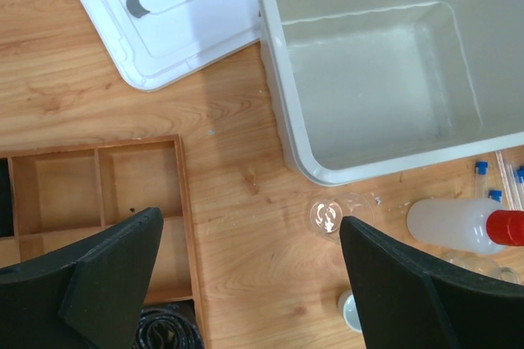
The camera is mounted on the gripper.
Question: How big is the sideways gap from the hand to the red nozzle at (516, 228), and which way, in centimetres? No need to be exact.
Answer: 24 cm to the right

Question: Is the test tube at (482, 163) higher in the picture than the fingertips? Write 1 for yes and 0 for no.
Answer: 1

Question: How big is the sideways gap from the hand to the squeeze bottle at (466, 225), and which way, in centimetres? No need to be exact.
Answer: 22 cm to the right

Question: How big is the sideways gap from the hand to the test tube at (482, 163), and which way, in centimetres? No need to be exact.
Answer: 31 cm to the right

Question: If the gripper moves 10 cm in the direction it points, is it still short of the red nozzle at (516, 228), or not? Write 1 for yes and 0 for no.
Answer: 0

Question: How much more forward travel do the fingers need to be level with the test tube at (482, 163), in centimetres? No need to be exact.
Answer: 21 cm

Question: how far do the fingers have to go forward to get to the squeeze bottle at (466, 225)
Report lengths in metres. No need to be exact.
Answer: 0.09 m

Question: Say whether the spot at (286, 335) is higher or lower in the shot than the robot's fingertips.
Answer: lower

